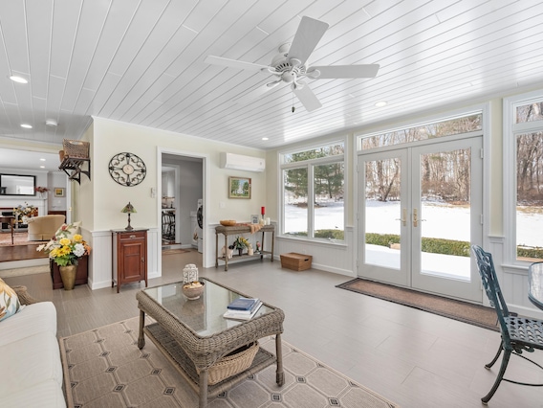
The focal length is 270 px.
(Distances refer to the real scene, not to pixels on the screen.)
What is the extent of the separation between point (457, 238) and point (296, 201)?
9.39 feet

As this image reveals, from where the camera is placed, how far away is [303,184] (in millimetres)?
5483

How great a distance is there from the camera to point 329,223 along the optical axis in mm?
5025

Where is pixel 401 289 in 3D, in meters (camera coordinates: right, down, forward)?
(1.87, 1.24, 3.89)

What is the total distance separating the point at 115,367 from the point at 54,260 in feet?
8.77

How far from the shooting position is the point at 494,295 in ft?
5.73

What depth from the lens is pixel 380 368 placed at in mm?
2054

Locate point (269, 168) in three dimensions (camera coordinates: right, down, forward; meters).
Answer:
(-0.06, -0.82, 6.09)

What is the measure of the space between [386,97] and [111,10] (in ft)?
9.19

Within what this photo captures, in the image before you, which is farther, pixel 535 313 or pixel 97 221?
pixel 97 221

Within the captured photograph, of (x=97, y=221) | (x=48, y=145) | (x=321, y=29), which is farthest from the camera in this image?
(x=48, y=145)

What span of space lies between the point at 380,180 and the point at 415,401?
3095 millimetres

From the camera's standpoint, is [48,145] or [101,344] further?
[48,145]

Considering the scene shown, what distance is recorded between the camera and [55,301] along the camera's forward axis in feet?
11.1

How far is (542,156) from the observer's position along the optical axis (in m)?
2.94

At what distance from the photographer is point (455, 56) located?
2.27 metres

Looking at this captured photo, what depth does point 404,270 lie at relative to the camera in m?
3.94

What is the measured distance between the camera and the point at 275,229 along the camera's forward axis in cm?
594

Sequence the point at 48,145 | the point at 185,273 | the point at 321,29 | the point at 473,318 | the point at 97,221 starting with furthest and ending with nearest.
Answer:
the point at 48,145, the point at 97,221, the point at 473,318, the point at 185,273, the point at 321,29

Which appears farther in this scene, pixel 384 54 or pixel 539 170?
pixel 539 170

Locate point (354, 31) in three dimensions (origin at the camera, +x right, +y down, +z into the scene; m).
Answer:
(0.59, -1.24, 1.93)

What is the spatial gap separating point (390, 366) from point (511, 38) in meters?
2.64

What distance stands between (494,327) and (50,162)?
11357 mm
